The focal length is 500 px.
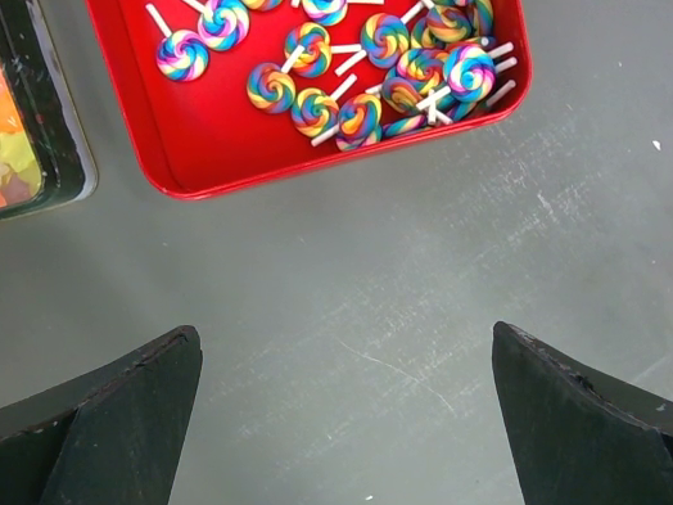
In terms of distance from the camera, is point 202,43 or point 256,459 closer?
point 202,43

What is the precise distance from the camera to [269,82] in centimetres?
26.7

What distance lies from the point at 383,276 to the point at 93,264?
0.167 m

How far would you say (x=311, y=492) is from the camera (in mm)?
311

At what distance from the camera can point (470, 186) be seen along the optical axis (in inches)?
11.51

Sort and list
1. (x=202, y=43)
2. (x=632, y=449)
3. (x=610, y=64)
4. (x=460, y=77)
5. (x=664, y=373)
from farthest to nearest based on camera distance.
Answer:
1. (x=664, y=373)
2. (x=610, y=64)
3. (x=202, y=43)
4. (x=460, y=77)
5. (x=632, y=449)

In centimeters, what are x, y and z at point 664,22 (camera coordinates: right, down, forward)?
(18.7, -13.1, 28.6)

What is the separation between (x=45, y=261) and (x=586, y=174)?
1.041 ft

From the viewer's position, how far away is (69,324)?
0.950 ft

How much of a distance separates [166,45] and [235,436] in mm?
225

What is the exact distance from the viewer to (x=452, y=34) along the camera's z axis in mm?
256

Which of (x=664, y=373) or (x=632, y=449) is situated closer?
(x=632, y=449)

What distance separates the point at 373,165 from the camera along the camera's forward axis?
11.35 inches

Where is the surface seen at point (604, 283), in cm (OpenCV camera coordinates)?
(16.4, 1.9, 30.4)

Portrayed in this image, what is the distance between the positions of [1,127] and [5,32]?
0.182 feet

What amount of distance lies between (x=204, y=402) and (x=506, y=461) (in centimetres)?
19.5

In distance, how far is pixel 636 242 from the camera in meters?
0.302

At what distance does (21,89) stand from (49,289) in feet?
0.376

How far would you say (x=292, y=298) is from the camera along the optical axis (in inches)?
11.62

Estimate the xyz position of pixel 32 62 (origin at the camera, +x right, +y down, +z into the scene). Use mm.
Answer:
(-146, -91, 243)

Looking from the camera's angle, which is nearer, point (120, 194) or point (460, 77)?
point (460, 77)

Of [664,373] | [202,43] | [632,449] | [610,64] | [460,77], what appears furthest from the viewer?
[664,373]

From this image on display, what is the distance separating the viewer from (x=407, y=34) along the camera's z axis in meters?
0.268
